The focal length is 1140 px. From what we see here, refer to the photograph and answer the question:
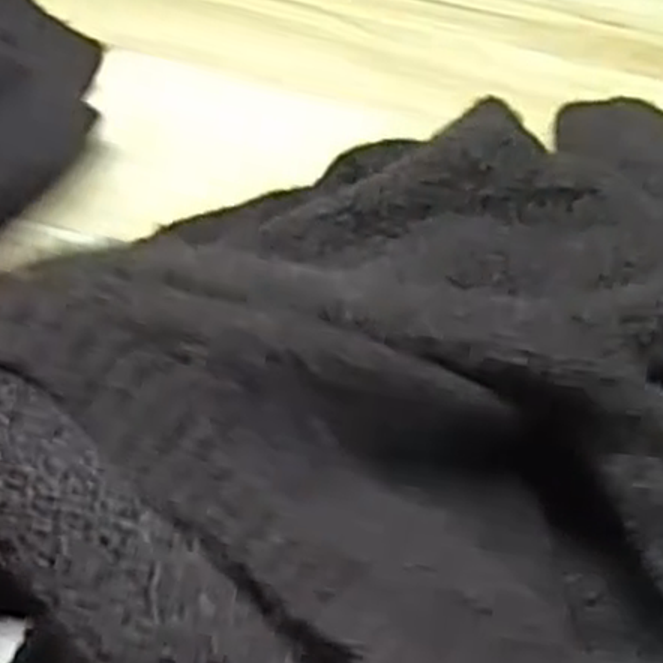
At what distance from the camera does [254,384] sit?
362mm

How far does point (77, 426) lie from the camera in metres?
0.300

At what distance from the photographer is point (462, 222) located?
55.0cm

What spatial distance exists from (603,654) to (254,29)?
17.87 inches

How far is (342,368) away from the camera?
387 mm

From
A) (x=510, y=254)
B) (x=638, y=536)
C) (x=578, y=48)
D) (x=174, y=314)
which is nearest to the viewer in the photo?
(x=174, y=314)

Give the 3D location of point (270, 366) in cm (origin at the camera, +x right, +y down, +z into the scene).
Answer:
(-2.0, 1.1, 37.0)

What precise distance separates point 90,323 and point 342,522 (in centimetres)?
10.0

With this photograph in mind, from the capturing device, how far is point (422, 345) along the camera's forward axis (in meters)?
0.410

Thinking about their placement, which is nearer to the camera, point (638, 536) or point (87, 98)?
point (638, 536)

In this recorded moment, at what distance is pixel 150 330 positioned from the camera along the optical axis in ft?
1.129

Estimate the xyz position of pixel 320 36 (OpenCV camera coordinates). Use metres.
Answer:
(-0.007, -0.188, 0.732)

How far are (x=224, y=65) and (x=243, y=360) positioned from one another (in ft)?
1.299

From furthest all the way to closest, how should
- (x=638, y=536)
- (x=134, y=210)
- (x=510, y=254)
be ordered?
(x=134, y=210), (x=510, y=254), (x=638, y=536)

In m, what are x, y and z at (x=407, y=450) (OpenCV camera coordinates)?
(0.027, 0.043, 0.408)

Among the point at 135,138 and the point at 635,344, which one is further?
the point at 135,138

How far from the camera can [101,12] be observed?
723 mm

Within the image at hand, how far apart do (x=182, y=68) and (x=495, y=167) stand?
24.0 cm

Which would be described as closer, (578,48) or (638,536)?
(638,536)

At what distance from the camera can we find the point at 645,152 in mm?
599

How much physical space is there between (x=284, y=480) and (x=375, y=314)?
8.3 cm

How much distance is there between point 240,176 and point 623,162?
0.726 feet

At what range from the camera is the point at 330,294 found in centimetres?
40.2
